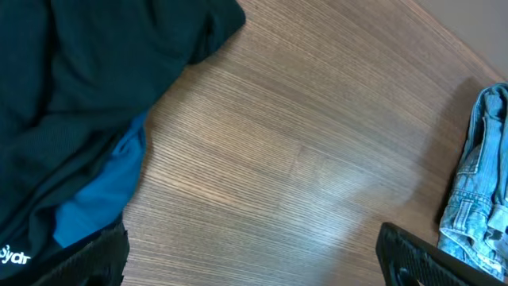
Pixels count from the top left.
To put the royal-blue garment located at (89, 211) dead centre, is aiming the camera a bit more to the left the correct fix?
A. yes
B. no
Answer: A.
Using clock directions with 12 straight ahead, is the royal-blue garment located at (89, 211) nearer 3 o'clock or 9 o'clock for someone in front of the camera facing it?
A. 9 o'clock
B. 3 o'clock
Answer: B.
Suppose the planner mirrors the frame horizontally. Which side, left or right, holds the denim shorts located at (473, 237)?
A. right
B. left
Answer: B.
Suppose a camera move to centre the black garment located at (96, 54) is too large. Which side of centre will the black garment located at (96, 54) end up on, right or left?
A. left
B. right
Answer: B.
